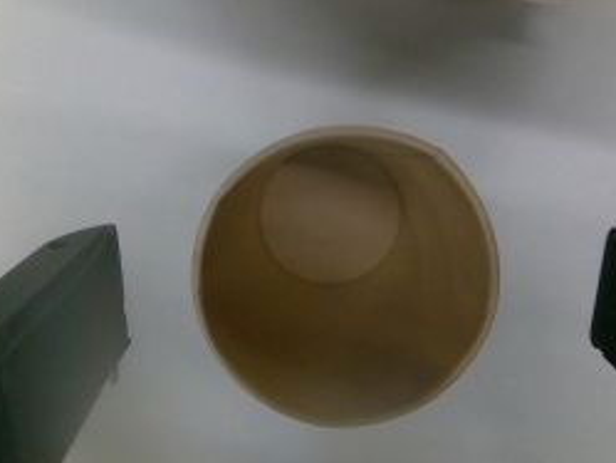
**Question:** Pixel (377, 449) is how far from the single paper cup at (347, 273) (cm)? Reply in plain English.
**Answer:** 7.9 cm or so.

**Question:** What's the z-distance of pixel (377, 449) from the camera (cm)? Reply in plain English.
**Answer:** Its depth is about 22.7 cm.

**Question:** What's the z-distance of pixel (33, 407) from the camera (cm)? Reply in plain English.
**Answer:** About 6.8 cm from the camera.

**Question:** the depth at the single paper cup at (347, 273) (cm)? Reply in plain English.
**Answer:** Depth: 20.6 cm.

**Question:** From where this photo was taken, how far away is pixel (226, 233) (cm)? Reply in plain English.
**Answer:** About 15.5 cm from the camera.

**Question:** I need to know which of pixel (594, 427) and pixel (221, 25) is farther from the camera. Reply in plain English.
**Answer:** Pixel (594, 427) is more distant.

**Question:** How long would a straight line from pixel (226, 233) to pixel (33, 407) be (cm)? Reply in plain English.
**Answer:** Roughly 9.1 cm in a straight line.

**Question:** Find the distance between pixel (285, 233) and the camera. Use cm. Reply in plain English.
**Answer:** It's roughly 20.2 cm from the lens.

